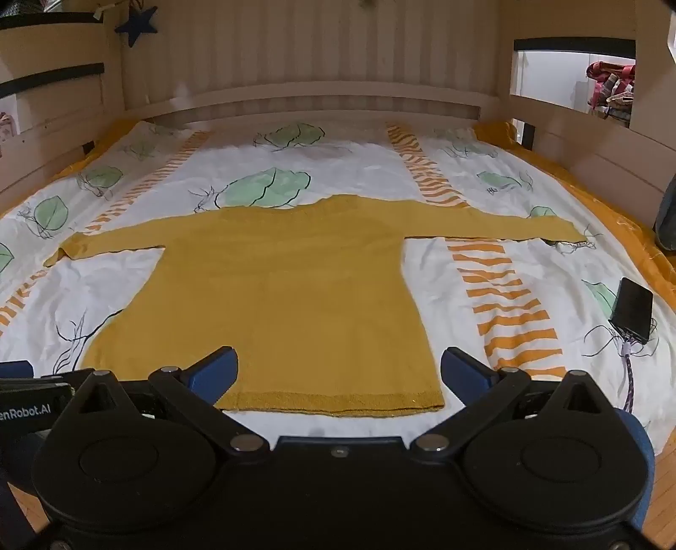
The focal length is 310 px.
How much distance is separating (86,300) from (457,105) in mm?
1522

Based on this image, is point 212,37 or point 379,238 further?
point 212,37

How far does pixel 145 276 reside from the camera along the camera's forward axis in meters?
0.43

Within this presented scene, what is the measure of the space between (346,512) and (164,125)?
164.5cm

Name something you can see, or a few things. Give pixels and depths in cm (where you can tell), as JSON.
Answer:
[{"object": "wooden headboard", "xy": [321, 97], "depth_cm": 124.5}, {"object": "dark phone", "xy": [633, 309]}]

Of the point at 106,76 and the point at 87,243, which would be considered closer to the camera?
the point at 87,243

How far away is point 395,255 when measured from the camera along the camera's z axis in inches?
17.80

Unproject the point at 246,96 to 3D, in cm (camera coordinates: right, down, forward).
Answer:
(-42.4, -80.3, 119.4)

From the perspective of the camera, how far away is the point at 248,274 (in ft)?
1.38

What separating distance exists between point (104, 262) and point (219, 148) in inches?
28.56

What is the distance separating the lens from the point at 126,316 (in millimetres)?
345

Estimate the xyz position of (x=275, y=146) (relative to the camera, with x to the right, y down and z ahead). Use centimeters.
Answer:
(-23.2, -45.9, 102.7)

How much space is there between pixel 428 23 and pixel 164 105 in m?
1.28

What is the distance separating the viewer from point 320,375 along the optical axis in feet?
0.93

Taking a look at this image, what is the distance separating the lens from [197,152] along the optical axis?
101.7cm

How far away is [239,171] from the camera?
85.0 cm

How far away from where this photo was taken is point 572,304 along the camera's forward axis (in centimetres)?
33.5

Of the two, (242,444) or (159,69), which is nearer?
(242,444)
